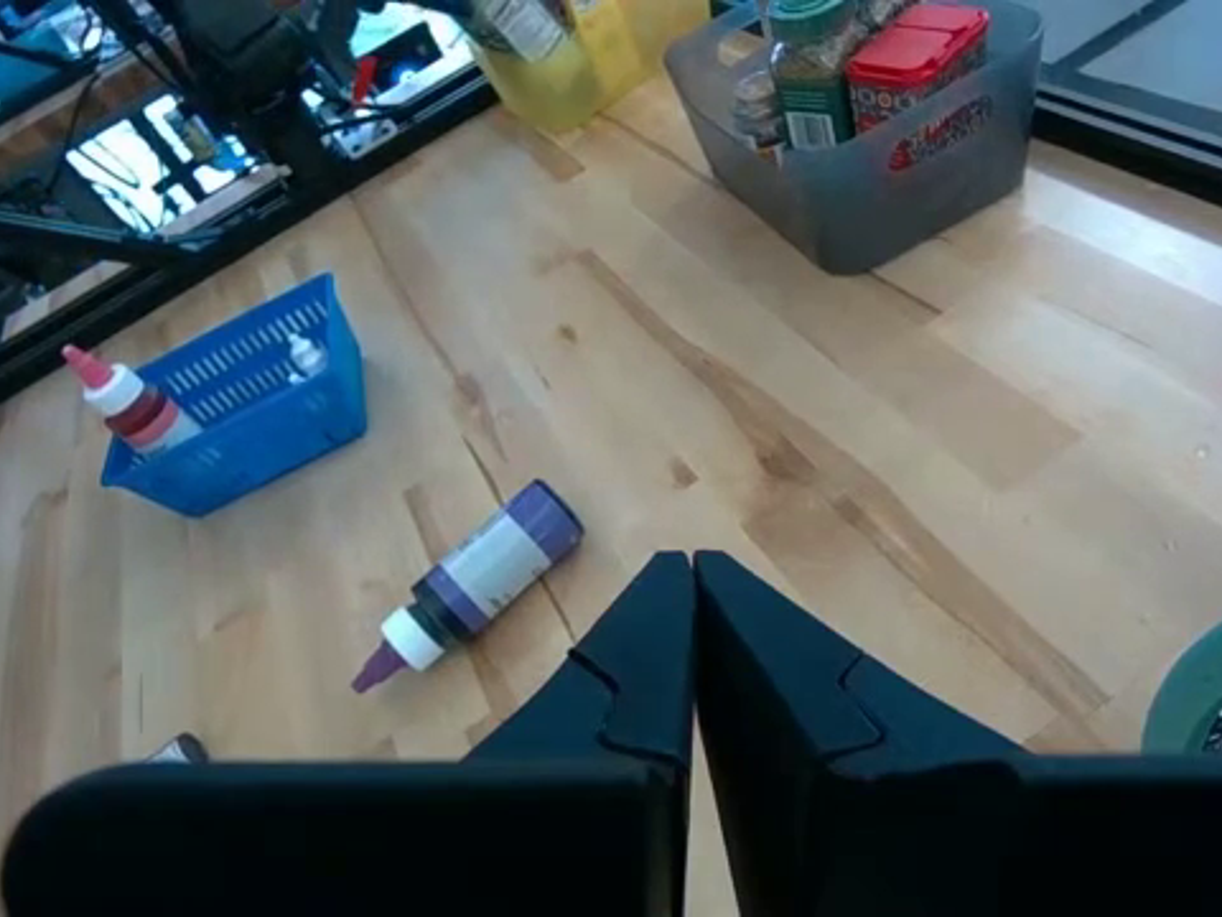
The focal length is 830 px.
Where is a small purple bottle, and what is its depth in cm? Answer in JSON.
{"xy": [520, 543], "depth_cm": 36.0}
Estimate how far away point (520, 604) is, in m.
0.38
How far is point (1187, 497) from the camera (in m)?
0.30
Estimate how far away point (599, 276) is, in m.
0.52
